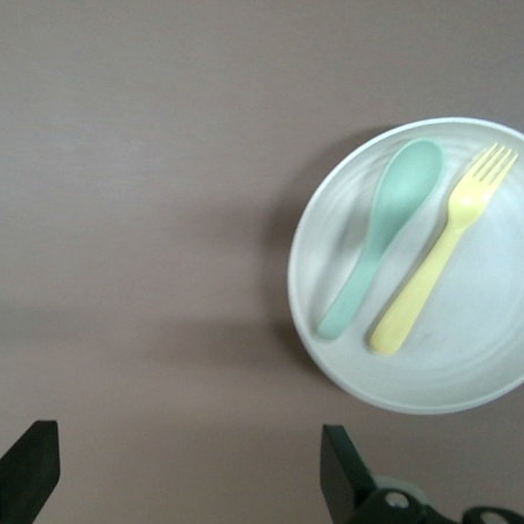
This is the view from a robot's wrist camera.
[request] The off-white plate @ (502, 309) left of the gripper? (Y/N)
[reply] N.
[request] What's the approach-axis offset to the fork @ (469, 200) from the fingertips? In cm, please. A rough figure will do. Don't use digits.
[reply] Fifteen centimetres.
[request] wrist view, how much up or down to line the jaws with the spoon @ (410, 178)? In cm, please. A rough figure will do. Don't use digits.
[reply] Up: twelve centimetres.
